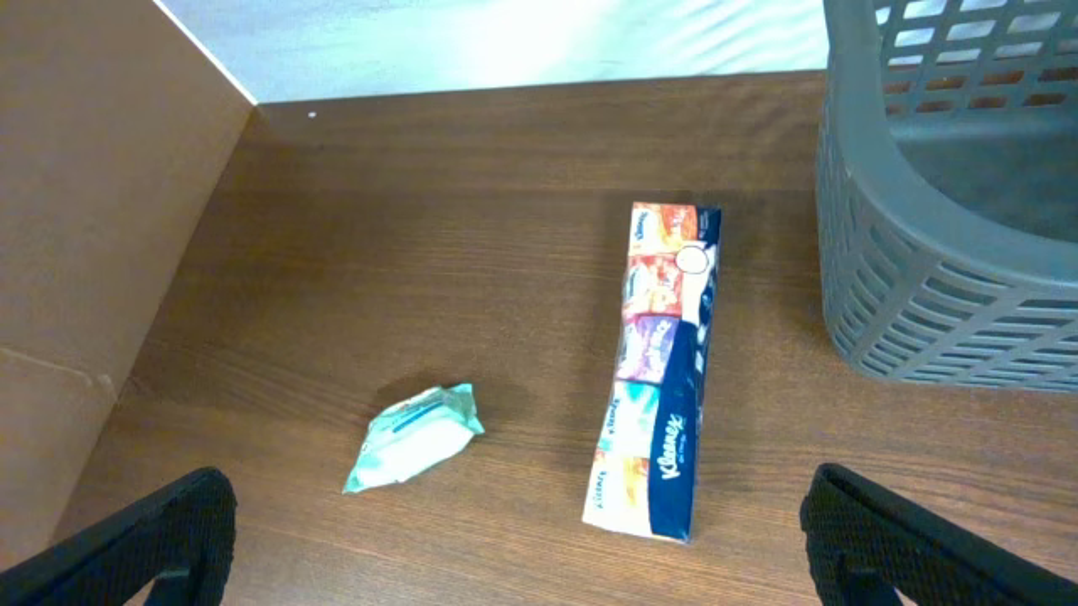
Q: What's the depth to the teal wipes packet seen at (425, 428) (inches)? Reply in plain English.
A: The teal wipes packet seen at (425, 428) is at a depth of 17.7 in.
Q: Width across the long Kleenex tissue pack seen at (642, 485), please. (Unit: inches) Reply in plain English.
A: The real width of the long Kleenex tissue pack seen at (642, 485) is roughly 2.5 in.
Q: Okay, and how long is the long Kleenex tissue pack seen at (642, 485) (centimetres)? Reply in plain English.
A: The overall length of the long Kleenex tissue pack seen at (642, 485) works out to 26.2 cm.
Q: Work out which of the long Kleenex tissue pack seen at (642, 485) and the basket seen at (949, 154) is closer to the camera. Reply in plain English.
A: Out of the long Kleenex tissue pack seen at (642, 485) and the basket seen at (949, 154), closest to the camera is the long Kleenex tissue pack.
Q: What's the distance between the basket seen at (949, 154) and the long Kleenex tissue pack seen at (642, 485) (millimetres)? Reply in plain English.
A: The basket seen at (949, 154) and the long Kleenex tissue pack seen at (642, 485) are 371 mm apart.
